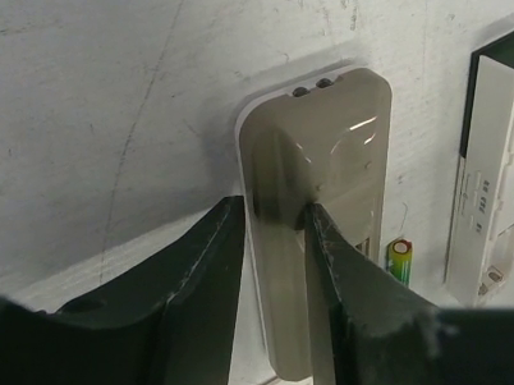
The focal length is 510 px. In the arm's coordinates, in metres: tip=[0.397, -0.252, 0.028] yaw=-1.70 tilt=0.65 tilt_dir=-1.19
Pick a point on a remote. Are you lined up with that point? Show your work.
Remote: pixel (322, 134)
Where the gripper would land if lowered straight down: (272, 212)
Error right in the image ≈ 0.014 m
Error up in the image ≈ 0.024 m
Image right, in the arm's axes = (cos(yaw), sin(yaw)) = (cos(-1.70), sin(-1.70)) = (-0.129, -0.992)
Image up, in the arm's axes = (-sin(yaw), cos(yaw)) = (0.992, -0.129)
Move = error right × image right + error up × image up = 0.014 × (-0.129, -0.992) + 0.024 × (0.992, -0.129) = (0.022, -0.017) m
Target = tip + move = (0.397, -0.252) + (0.022, -0.017) = (0.419, -0.269) m
Distance to move = √(0.022² + (-0.017)²) = 0.028 m
Lined up (within 0.02 m)? 0.028 ≥ 0.02, so no
